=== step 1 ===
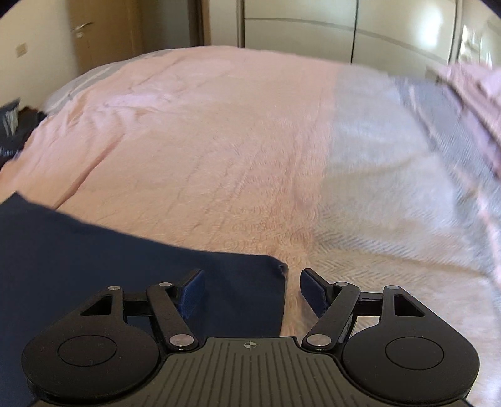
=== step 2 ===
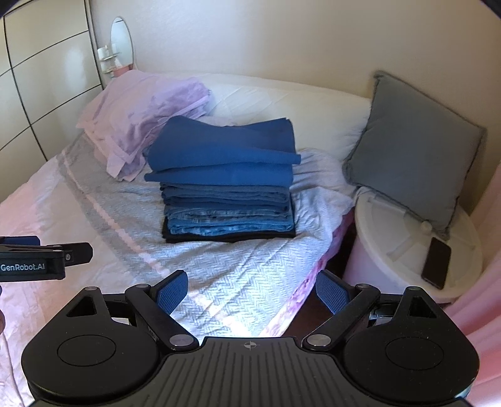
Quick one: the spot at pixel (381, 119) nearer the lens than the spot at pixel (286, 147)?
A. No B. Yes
A
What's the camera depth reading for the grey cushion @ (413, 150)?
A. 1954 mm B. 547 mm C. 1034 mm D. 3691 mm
B
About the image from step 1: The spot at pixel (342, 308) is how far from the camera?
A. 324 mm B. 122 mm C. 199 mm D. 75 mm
D
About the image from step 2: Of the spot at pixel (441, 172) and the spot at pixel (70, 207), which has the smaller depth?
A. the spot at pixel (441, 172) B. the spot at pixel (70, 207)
A
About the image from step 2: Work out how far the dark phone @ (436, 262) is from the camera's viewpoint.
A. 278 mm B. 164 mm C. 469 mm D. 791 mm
C
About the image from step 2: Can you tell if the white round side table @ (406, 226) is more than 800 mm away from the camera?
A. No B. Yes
A
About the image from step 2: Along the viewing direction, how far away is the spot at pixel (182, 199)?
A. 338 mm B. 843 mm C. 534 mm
C
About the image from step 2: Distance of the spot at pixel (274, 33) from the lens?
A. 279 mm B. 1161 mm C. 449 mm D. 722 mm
D
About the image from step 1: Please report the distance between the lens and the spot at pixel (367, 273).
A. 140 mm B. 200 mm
A
